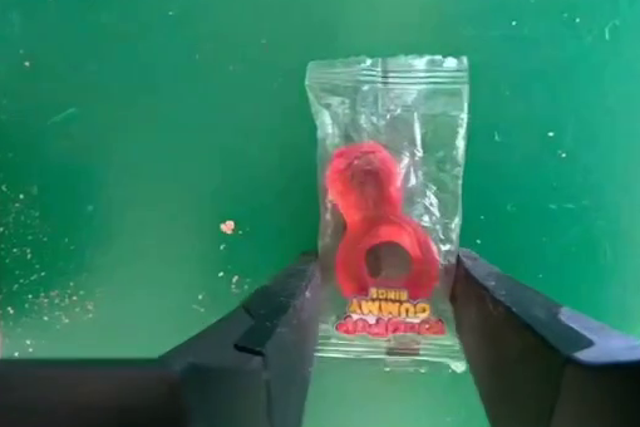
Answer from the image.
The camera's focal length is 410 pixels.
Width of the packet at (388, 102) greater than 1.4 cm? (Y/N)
Y.

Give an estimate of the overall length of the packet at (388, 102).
I'd guess 7.1 cm.

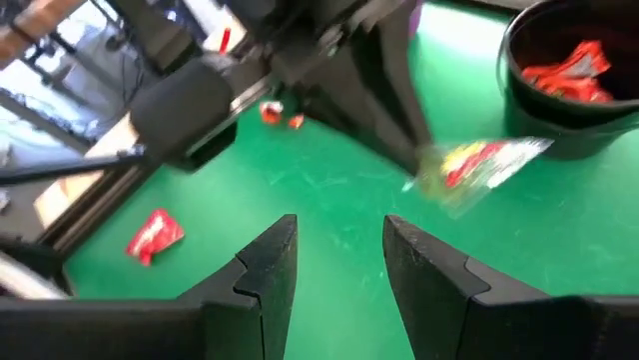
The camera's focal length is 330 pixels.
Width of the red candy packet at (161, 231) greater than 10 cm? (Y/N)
N.

